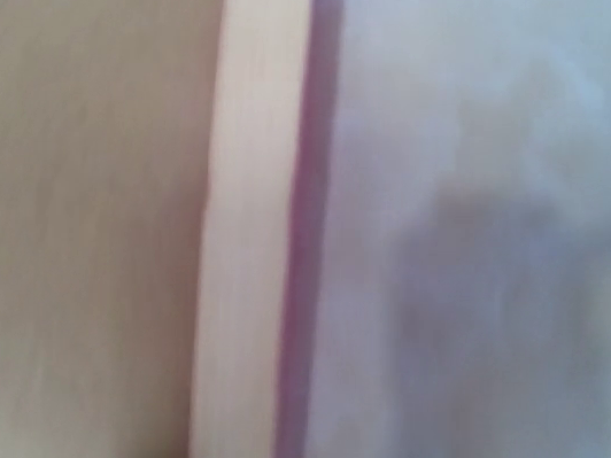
Q1. What distance is the spot at (584,299) from the camera at, in cm?
A1. 10.9 centimeters

Q2. Does the spot at (585,28) lie beyond 6 centimeters of the camera? Return a boolean.
A2. true

Q3. Determine whether the spot at (334,9) is positioned at a distance of less than 5 centimeters from the camera. Return a boolean.
A3. false

Q4. What is the depth value of the spot at (484,297), in cm?
A4. 11.0 centimeters

